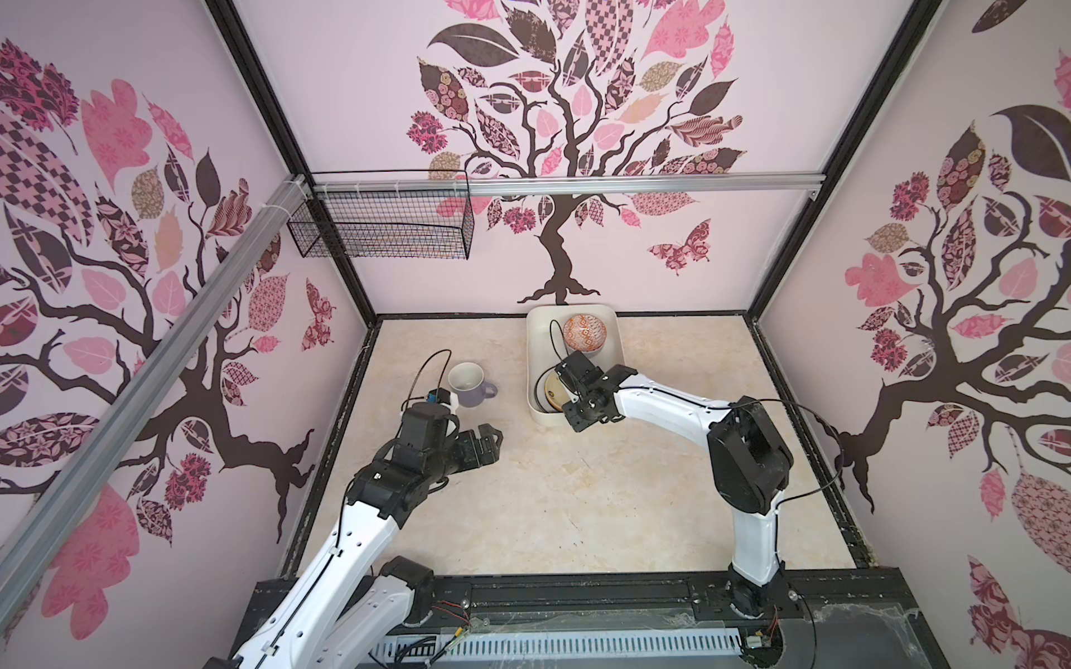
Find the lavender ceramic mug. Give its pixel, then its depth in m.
(467, 381), 1.051 m
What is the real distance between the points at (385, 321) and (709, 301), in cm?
101.5
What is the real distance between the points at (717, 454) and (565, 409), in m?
0.377
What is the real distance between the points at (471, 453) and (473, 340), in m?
0.551
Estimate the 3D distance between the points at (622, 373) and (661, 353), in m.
0.494
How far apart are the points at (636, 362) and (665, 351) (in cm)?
9.9
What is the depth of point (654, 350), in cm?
116.3
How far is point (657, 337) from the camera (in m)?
1.185
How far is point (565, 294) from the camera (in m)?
1.222
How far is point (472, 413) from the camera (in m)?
1.024
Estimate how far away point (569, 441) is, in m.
0.970
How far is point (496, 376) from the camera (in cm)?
109.5
